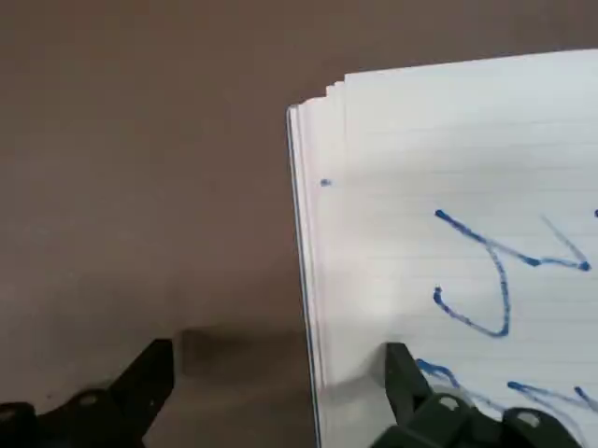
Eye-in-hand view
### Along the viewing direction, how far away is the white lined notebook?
0.137 meters

